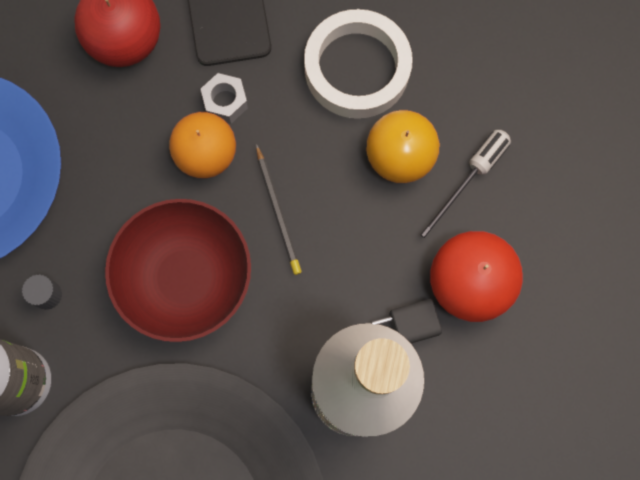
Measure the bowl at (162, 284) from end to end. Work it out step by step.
Physical size ≈ 12.6 cm
Edge pixels: (126, 321), (229, 218)
Apparent size = √((229 - 126)² + (321 - 218)²) = 146 px
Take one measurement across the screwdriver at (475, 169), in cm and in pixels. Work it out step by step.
Physical size ≈ 12.6 cm
Edge pixels: (422, 236), (505, 132)
Apparent size = √((505 - 422)² + (236 - 132)²) = 133 px
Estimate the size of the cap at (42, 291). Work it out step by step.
Physical size ≈ 3.4 cm
Edge pixels: (24, 283), (59, 300)
Apparent size = √((59 - 24)² + (300 - 283)²) = 39 px
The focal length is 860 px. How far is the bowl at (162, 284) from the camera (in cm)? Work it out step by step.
Distance from the camera = focal length · physical size / apparent size = 860 · 12.6 / 146 = 74.2 cm
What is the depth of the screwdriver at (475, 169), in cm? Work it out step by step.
Distance from the camera = focal length · physical size / apparent size = 860 · 12.6 / 133 = 81.5 cm
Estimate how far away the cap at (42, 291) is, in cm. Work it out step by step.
Distance from the camera = focal length · physical size / apparent size = 860 · 3.4 / 39 = 75.0 cm
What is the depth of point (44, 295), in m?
0.751
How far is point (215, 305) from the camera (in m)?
0.771
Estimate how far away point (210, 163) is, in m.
0.763
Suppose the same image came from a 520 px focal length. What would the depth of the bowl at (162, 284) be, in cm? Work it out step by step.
Distance from the camera = focal length · physical size / apparent size = 520 · 12.6 / 146 = 44.9 cm
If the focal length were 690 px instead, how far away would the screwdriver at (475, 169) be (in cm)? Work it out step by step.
Distance from the camera = focal length · physical size / apparent size = 690 · 12.6 / 133 = 65.4 cm
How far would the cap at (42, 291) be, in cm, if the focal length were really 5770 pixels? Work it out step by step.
Distance from the camera = focal length · physical size / apparent size = 5770 · 3.4 / 39 = 503.0 cm
